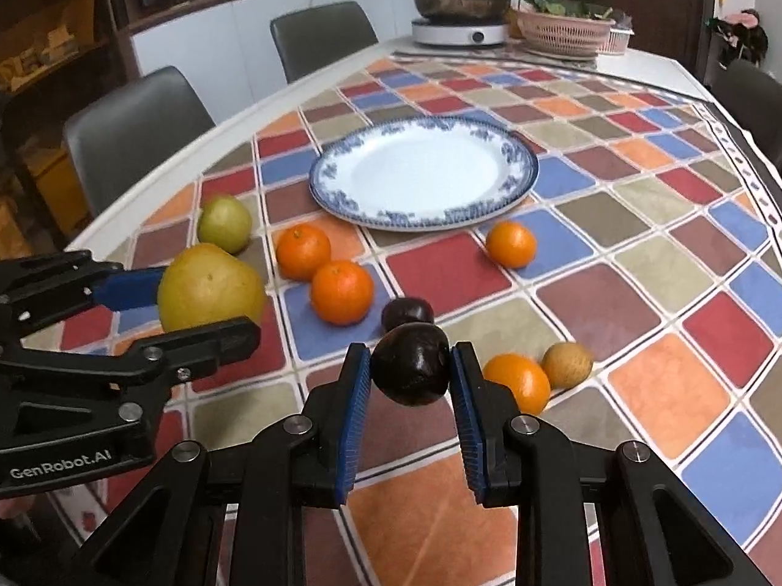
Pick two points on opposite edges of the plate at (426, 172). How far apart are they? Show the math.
Physical size ~ 21.0 cm
Edges: (309, 176), (537, 172)
Apparent size = sqrt((537 - 309)**2 + (176 - 172)**2) = 228 px
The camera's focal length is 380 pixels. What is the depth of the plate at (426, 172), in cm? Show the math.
Depth = focal length * physical size / apparent size = 380 * 21.0 / 228 = 35.0 cm
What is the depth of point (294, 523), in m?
0.050
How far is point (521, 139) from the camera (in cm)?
40.2
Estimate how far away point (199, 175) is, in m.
0.408
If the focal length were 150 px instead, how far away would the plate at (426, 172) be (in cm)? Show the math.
Depth = focal length * physical size / apparent size = 150 * 21.0 / 228 = 13.8 cm
